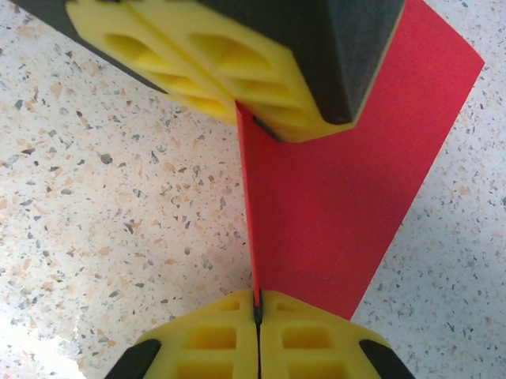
In the tool frame, the up-or-down offset from the tool line to the paper at pixel 331,212 is 13 mm up.
The distance from the camera to the paper at pixel 331,212 is 118 mm.
Measured left/right from the fingertips, the paper at pixel 331,212 sits 28 mm to the right.
